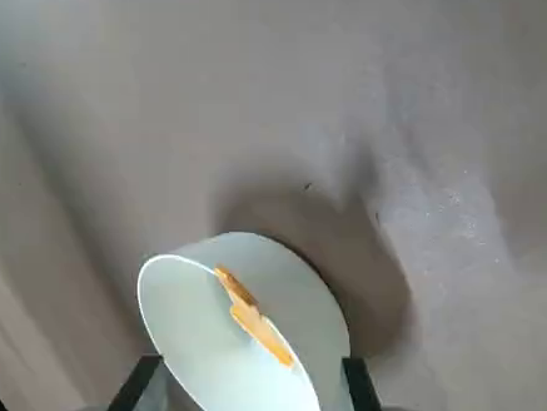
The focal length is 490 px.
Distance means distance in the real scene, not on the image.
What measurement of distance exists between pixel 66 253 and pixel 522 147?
0.388 m

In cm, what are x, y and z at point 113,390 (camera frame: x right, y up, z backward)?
(-17.5, -20.2, -53.0)

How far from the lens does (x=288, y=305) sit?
202 mm

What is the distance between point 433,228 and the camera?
17.7 centimetres

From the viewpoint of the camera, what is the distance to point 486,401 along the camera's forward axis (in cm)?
19.9

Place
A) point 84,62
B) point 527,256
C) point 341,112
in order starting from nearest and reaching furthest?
point 527,256, point 341,112, point 84,62

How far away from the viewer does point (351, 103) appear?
0.175m

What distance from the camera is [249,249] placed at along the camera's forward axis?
0.725 ft

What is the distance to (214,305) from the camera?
0.282m

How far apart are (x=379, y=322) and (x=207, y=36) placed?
146 mm

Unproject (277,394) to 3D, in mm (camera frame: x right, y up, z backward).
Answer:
(2, -101, -258)

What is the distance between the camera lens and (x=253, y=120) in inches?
8.24

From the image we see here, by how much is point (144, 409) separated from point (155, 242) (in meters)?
0.197

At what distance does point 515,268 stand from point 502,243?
0.010 m

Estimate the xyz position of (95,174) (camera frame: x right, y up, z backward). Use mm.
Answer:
(-119, 21, -325)

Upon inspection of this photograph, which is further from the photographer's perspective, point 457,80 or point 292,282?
point 292,282

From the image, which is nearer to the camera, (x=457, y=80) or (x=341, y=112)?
(x=457, y=80)

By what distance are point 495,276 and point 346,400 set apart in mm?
76

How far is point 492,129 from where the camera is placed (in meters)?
0.147

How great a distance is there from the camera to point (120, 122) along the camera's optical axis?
276 mm

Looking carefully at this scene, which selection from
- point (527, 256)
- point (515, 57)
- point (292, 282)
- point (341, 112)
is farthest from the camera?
point (292, 282)

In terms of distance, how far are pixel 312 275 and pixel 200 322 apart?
0.303 feet
